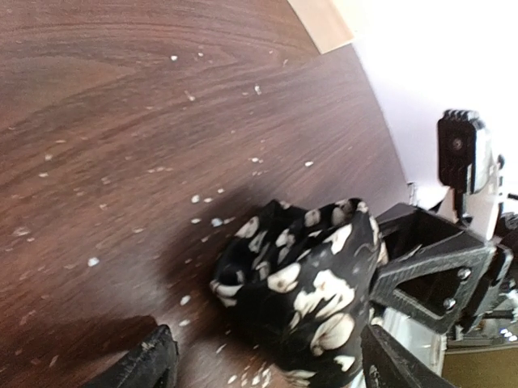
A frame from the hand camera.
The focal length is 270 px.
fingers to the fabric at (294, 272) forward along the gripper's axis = 1.3 cm
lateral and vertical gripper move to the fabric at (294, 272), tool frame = right 0.9 cm and up 2.3 cm
